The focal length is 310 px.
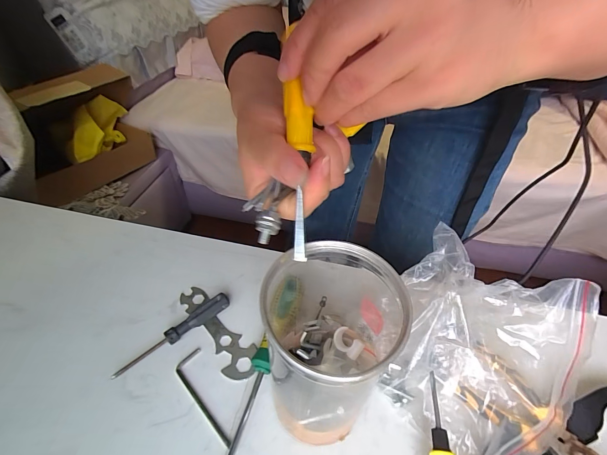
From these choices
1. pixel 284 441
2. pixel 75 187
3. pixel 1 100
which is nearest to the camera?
pixel 284 441

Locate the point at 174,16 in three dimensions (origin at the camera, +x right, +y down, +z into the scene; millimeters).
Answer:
(-502, -822, 1211)

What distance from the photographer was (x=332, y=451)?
265 millimetres

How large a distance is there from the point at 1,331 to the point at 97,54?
0.930 metres

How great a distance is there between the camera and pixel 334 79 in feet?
0.478

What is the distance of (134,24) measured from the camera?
1.041 m

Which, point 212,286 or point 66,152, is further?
point 66,152

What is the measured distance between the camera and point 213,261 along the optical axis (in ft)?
1.300

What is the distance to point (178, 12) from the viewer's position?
48.36 inches

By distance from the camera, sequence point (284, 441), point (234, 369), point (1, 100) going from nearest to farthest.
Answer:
point (284, 441)
point (234, 369)
point (1, 100)

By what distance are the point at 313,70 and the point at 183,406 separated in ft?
0.991

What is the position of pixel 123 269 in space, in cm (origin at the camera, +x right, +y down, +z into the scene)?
(-22.9, 5.3, 39.5)

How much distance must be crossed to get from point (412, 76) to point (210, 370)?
0.308m

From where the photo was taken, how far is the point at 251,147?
19.1 centimetres

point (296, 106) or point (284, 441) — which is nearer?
point (296, 106)

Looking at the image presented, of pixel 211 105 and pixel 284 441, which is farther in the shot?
pixel 211 105

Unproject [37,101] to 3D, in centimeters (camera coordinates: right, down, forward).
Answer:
(-56.5, -26.7, 66.0)

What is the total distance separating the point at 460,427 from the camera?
26.5cm

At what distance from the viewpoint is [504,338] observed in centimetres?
28.3

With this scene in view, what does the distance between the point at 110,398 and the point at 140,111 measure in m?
1.014

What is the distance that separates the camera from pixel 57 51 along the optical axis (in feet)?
3.369

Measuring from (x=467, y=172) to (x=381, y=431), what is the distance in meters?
0.326

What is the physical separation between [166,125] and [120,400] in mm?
923
